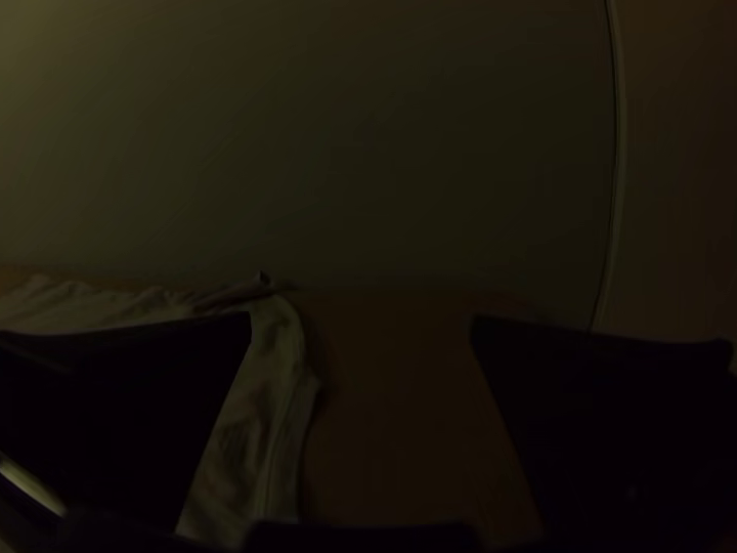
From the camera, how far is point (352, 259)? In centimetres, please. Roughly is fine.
I'd estimate 61cm.
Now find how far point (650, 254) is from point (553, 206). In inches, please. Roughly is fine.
Best guess: 10in.
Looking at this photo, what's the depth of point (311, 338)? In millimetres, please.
Somewhere near 419mm.
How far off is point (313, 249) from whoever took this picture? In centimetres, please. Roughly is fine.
I'd say 60cm.
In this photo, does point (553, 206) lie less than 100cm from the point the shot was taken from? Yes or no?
yes
